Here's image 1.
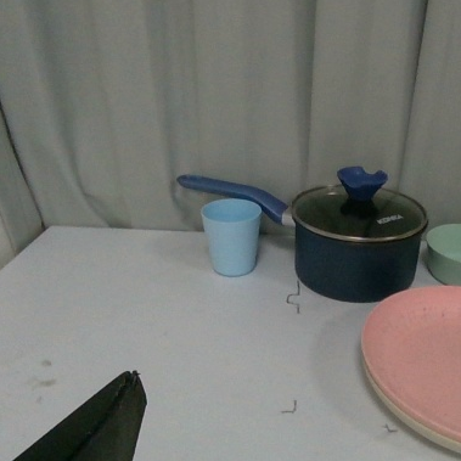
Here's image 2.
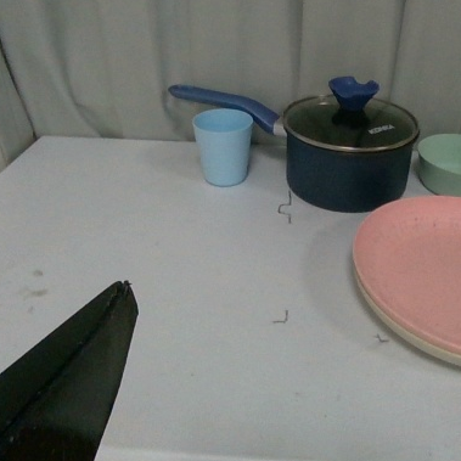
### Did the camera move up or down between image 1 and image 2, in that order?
down

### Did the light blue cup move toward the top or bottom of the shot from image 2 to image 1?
bottom

